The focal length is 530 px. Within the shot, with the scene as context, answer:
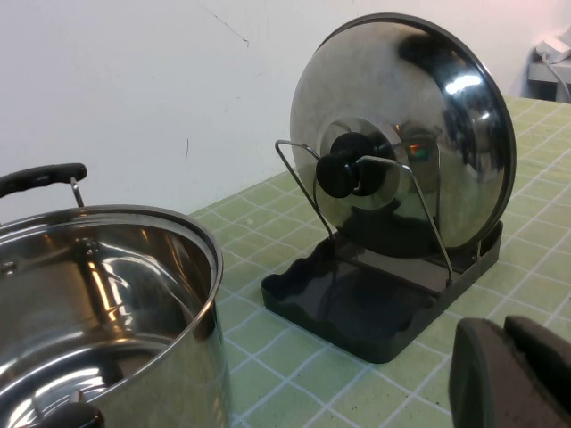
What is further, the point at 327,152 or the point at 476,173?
the point at 327,152

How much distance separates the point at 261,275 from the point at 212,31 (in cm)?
30.1

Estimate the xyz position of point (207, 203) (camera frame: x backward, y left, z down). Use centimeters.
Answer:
(-72.2, 10.7, -1.7)

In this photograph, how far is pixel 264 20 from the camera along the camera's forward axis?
687 millimetres

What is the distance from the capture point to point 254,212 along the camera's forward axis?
69.4cm

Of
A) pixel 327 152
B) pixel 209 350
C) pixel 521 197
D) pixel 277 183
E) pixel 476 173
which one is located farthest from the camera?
pixel 277 183

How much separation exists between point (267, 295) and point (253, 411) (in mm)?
130

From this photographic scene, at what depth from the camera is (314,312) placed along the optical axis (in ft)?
1.618

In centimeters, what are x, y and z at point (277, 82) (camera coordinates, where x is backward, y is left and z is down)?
(-73.4, 1.3, -18.4)

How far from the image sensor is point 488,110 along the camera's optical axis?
1.271 feet

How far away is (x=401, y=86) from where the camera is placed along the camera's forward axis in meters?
0.410

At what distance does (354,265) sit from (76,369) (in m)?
0.279

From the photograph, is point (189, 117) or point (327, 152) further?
point (189, 117)

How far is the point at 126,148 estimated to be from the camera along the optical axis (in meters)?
0.614

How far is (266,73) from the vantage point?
0.717 metres

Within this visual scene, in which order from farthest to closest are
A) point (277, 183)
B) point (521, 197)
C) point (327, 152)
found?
point (277, 183) > point (521, 197) > point (327, 152)

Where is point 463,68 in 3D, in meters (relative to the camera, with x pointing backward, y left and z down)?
(-0.390, -0.128, -0.107)

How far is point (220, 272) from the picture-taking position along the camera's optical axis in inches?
13.50

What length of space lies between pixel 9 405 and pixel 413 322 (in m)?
0.325

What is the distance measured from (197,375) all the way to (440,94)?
0.852 feet

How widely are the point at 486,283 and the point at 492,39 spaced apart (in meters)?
0.742

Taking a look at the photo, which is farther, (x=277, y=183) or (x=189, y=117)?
(x=277, y=183)

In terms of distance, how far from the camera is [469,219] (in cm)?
42.3
